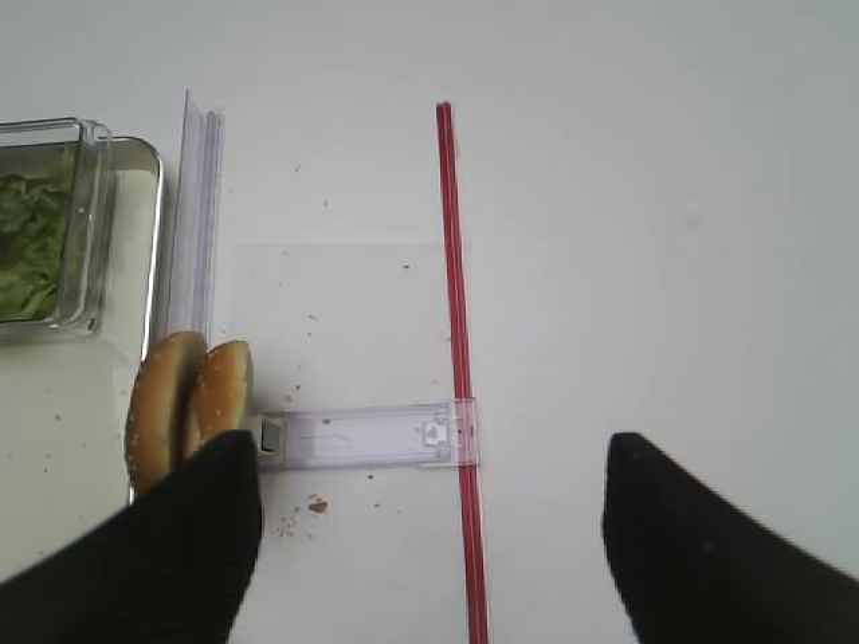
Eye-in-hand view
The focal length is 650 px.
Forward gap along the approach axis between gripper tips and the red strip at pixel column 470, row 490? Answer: 8.3 inches.
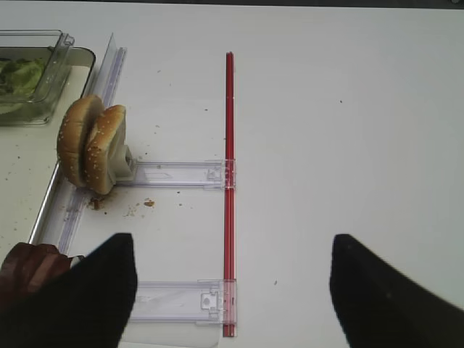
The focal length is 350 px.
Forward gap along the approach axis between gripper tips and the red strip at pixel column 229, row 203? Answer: 9.7 inches.
